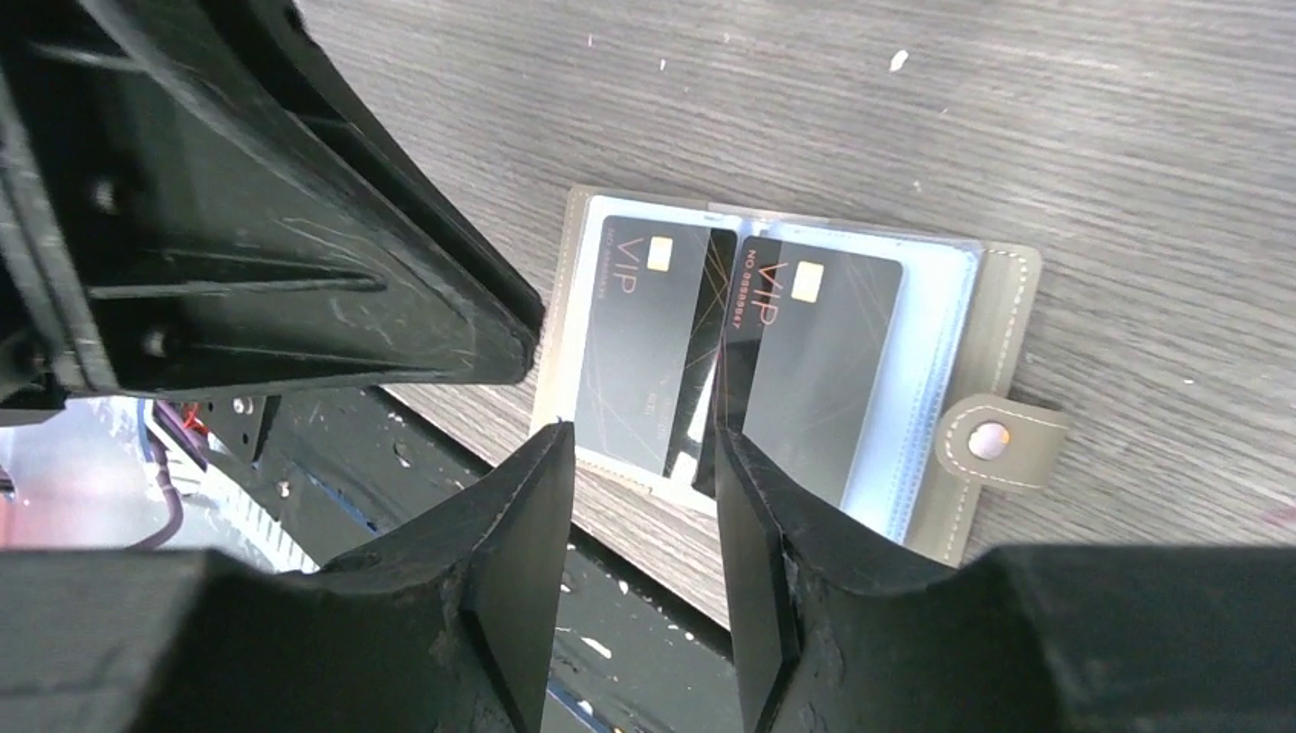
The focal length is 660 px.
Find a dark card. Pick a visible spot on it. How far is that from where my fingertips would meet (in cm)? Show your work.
Where the fingertips would meet: at (638, 443), depth ≈ 14.9 cm
Dark card: at (659, 298), depth ≈ 22.6 cm
Ahead = object depth − fingertip depth = 22.6 − 14.9 = 7.7 cm
Right of the fingertips ≈ 0.6 cm
Down from the fingertips ≈ -4.1 cm
Total distance = √(ahead² + right² + down²) = √(7.7² + 0.6² + (-4.1)²) = 8.7 cm
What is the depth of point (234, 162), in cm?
11.8
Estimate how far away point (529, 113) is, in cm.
26.2
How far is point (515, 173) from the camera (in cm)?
26.8
